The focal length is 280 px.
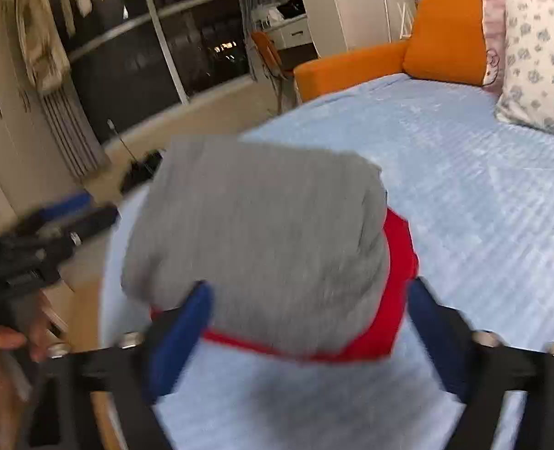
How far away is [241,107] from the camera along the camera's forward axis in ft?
7.972

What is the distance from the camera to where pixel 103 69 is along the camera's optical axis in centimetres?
183.5

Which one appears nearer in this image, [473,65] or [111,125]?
[473,65]

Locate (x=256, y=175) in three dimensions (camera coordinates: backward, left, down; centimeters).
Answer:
(-25.1, 1.9, -4.5)

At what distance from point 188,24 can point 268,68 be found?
36.76 inches

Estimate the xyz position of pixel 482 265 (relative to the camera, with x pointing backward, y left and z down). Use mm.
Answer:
(-245, -222, 49)

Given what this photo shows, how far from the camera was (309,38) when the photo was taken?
4.304ft

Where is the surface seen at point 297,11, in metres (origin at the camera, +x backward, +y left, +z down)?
(-1.466, -0.094, -1.402)

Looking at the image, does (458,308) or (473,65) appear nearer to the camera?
(458,308)

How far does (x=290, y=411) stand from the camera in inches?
8.33

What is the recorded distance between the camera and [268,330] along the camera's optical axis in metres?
0.192

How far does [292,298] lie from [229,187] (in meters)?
0.116

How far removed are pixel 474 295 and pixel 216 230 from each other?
0.255 metres

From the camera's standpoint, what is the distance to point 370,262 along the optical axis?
17.9 centimetres

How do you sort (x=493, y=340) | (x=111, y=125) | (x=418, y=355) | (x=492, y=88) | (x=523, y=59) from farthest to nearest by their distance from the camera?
1. (x=111, y=125)
2. (x=492, y=88)
3. (x=523, y=59)
4. (x=418, y=355)
5. (x=493, y=340)

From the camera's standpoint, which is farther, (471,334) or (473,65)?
(473,65)

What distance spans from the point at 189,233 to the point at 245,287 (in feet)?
0.253

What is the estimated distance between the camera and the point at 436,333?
0.256 ft

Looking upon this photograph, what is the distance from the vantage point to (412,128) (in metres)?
0.540

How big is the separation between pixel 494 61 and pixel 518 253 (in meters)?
0.674

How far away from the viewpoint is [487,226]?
11.03 inches

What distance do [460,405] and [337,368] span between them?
0.382 ft

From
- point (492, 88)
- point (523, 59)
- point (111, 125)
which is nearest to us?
point (523, 59)
